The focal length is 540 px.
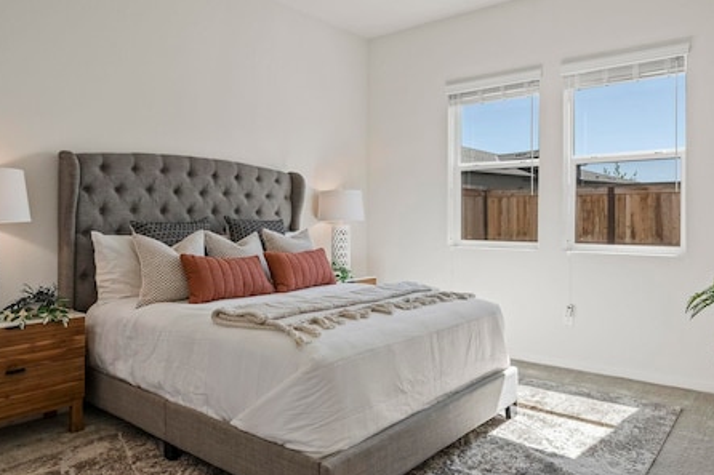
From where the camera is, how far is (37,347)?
281 centimetres

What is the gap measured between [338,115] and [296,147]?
604 mm

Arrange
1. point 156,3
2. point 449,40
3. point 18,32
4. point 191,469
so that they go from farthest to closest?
1. point 449,40
2. point 156,3
3. point 18,32
4. point 191,469

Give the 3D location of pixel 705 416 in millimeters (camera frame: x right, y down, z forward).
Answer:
(1980, 1018, 2988)

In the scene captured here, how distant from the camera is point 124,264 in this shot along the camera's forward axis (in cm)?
327

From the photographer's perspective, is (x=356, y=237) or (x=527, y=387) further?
(x=356, y=237)

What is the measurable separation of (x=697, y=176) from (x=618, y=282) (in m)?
0.89

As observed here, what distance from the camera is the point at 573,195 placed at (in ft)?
13.2

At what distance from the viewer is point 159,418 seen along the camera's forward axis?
8.61 feet

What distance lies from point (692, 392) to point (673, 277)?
0.74 meters

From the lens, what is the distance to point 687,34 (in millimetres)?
3377

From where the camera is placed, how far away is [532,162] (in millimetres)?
4255

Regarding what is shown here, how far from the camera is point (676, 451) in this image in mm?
2562

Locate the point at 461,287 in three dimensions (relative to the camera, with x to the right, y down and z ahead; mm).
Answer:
(914, 424, 4654)

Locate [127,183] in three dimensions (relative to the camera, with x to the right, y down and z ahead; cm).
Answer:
(-143, -35, 350)

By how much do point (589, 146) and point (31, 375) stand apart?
148 inches

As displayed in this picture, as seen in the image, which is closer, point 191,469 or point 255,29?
point 191,469

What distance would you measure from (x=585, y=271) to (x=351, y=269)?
7.10ft

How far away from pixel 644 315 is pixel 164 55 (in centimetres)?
376

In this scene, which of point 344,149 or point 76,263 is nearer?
point 76,263

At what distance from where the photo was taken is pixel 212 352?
239 cm

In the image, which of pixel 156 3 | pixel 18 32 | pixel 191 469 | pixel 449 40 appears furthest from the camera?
pixel 449 40

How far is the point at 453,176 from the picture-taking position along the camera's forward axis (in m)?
4.75
